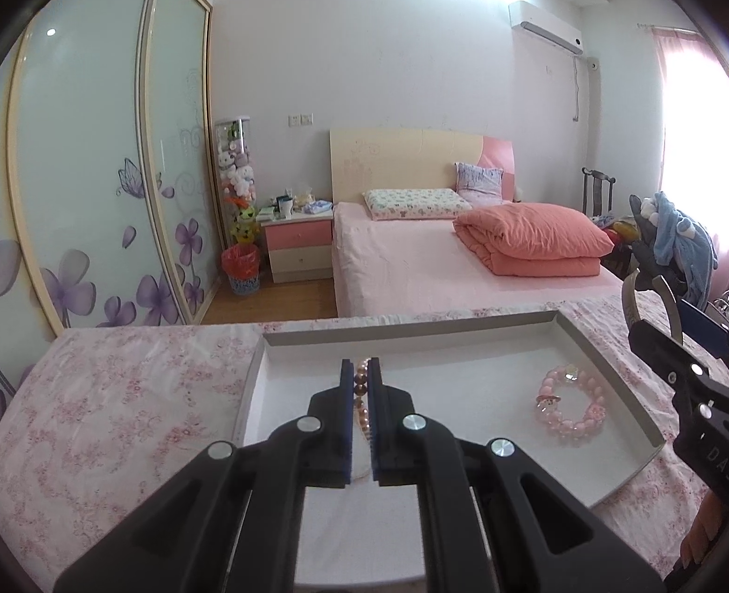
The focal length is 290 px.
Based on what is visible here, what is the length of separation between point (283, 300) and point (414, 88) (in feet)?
5.883

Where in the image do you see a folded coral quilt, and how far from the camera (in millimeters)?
[534, 241], 982 millimeters

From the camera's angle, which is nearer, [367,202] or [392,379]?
[392,379]

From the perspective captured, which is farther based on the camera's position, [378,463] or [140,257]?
[140,257]

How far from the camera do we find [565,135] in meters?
1.939

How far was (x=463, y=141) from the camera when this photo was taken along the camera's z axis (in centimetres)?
187.3

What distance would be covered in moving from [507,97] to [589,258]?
1653 mm

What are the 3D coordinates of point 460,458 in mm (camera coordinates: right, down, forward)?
(24, 40, 61)

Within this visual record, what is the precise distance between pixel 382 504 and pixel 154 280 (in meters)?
1.423

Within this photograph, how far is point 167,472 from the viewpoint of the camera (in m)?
0.150

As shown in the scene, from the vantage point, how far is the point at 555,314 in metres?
0.281

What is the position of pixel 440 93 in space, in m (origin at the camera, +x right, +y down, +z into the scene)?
(0.582, -1.537, 1.718)

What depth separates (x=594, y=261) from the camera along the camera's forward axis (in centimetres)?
103.7

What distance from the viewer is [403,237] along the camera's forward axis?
4.643 feet

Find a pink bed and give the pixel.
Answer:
(407,268)

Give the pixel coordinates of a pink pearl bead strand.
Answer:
(361, 390)

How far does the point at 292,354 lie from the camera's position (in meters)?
0.258

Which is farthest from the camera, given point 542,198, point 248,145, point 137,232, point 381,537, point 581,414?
point 542,198

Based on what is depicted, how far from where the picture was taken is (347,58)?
151.6 centimetres

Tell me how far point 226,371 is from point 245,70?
2.185m

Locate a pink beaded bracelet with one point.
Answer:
(571,403)
